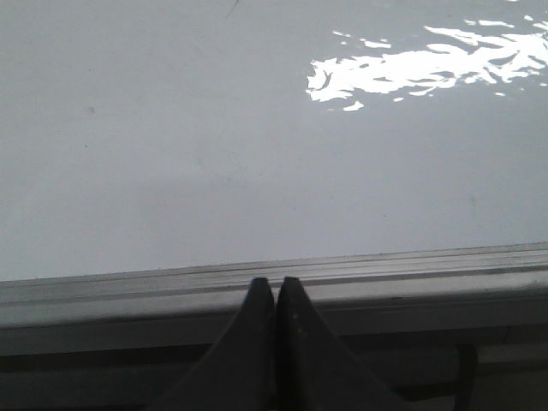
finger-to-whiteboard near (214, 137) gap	4 inches
